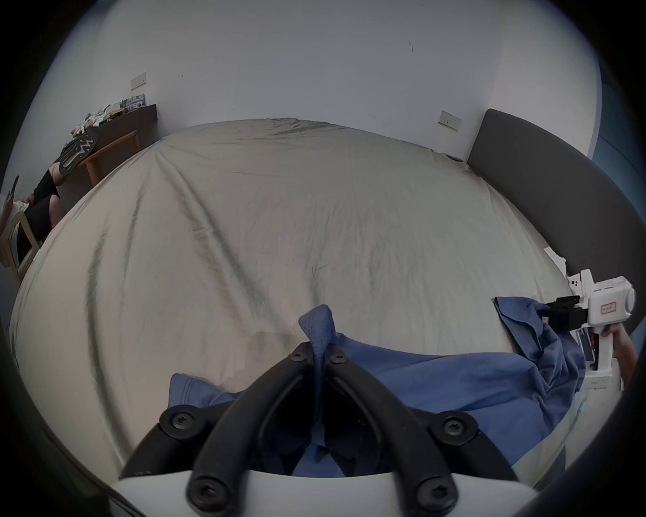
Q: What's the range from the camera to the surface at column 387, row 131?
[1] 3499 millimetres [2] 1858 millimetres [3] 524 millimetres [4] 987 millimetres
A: [4]
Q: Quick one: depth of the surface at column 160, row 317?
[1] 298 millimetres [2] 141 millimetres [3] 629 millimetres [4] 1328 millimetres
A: [2]
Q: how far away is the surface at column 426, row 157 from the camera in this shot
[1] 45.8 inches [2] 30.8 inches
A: [2]
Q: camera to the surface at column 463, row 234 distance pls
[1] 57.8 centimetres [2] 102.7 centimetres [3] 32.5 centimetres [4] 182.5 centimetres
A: [3]
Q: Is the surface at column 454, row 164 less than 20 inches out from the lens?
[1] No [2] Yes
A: [1]
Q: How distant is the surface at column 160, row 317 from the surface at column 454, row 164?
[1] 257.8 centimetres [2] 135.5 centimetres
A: [2]
